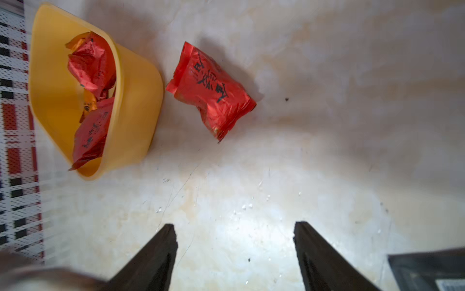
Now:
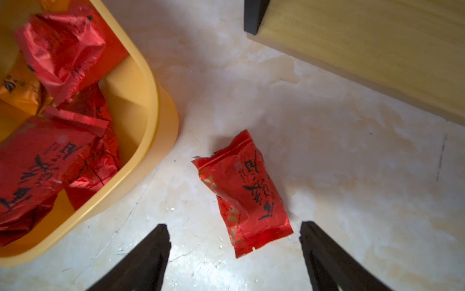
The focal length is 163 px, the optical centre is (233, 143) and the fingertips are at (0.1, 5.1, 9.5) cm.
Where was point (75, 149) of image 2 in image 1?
[109, 115]
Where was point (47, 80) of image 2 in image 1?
[89, 87]
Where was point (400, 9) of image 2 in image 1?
out of view
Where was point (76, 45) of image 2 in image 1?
[95, 60]
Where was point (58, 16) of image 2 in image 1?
[79, 49]
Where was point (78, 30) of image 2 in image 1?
[91, 51]
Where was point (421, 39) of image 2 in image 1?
out of view
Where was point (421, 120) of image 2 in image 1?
out of view
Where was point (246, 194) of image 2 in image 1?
[201, 88]
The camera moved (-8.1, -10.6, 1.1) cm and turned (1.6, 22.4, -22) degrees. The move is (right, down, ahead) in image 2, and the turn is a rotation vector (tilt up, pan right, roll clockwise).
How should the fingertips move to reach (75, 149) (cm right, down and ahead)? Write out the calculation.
In image 1: (109, 115)
Lens distortion: small
With the camera's turn undone = (109, 115) rotated by (-1.6, -22.4, 22) degrees = (-4, 23)
Shift in y = 23 - 149 = -126 px
Pixels from centre = 23 - 143 = -120 px
Depth = (focal length * move down - pixels from centre * move ahead) / shift = (163 * (-10.6) - (-120) * 1.1) / (-126) = (-1727.8 - (-132)) / (-126) = -1595.8 / (-126) = 12.7 cm
Right of the camera = (x - centre x) * depth / focal length = (75 - 233) * 12.7 / 163 = -12.3 cm
Down from the camera = (y - centre y) * depth / focal length = (149 - 143) * 12.7 / 163 = 0.5 cm
Offset = (right, down, depth) - fingertips = (-12.3, 0.5, 12.7) - (0.1, 5.1, 9.5) = (-12.4, -4.6, 3.2) cm
Is that point where the fingertips would close? no
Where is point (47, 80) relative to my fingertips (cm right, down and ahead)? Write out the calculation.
In image 1: (89, 87)
Lens distortion: small
With the camera's turn undone = (89, 87) rotated by (-1.6, -22.4, 22) degrees = (-25, -35)
Shift in y = -35 - 80 = -115 px
Pixels from centre = -35 - 143 = -178 px
Depth = (focal length * move down - pixels from centre * move ahead) / shift = (163 * (-10.6) - (-178) * 1.1) / (-115) = (-1727.8 - (-195.8)) / (-115) = -1532 / (-115) = 13.3 cm
Right of the camera: about -15.2 cm
Down from the camera: about -4.8 cm
Offset = (right, down, depth) - fingertips = (-15.2, -4.8, 13.3) - (0.1, 5.1, 9.5) = (-15.3, -9.9, 3.8) cm
Is that point where the fingertips would close? no
